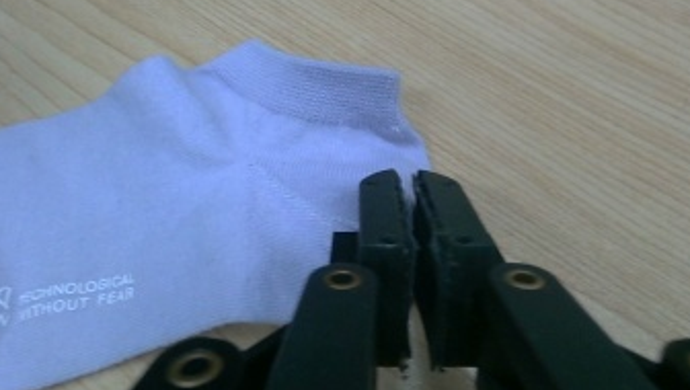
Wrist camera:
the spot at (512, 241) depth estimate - 4.3 inches
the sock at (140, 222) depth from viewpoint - 4.0 inches
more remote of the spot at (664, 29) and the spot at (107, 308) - the spot at (664, 29)
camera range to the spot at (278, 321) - 3.5 inches
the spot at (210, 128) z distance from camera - 4.5 inches
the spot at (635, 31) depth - 5.3 inches
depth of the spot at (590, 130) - 4.8 inches
